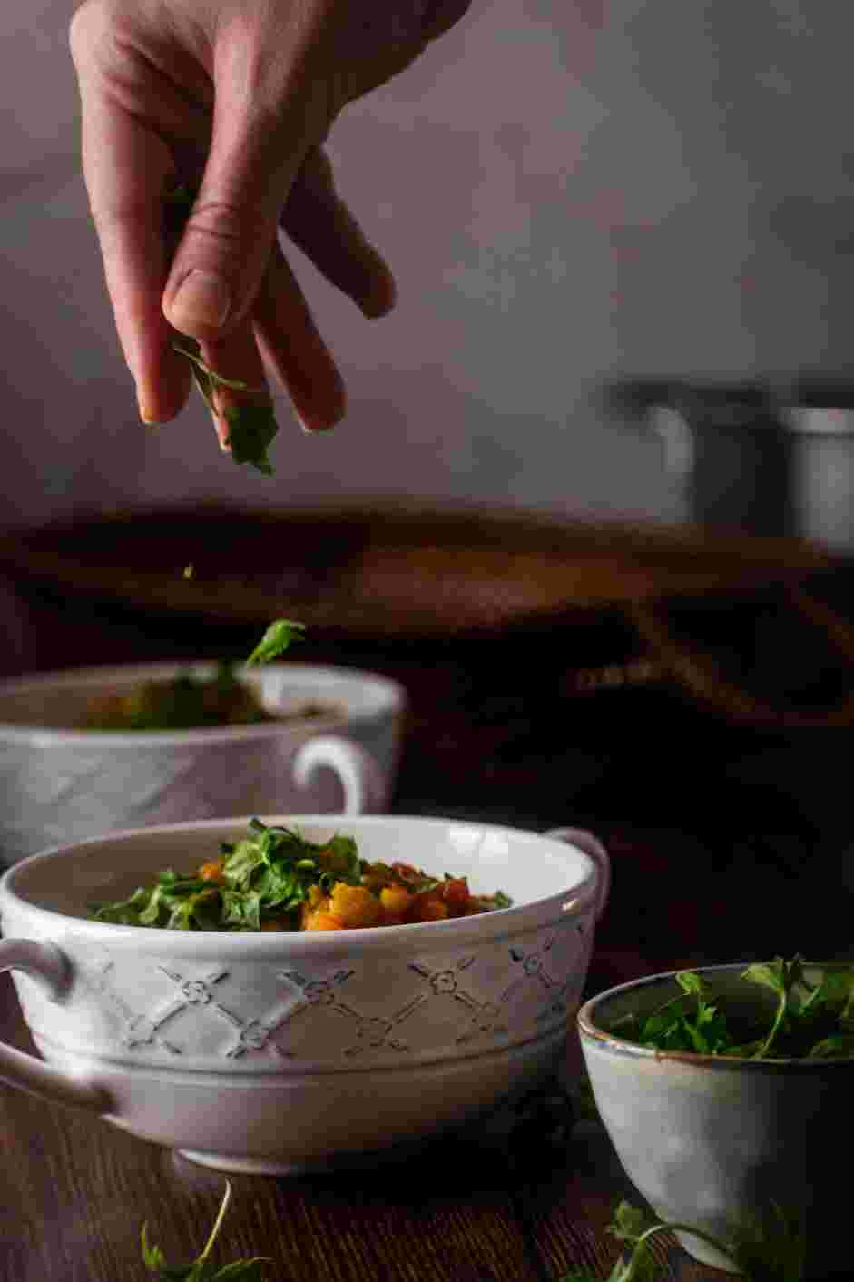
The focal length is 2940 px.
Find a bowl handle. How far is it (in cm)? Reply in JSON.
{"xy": [347, 771], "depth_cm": 89.4}
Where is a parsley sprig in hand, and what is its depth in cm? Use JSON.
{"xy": [211, 379], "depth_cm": 72.6}
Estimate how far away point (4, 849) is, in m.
0.966
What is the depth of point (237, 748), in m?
0.915
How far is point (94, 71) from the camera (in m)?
0.750
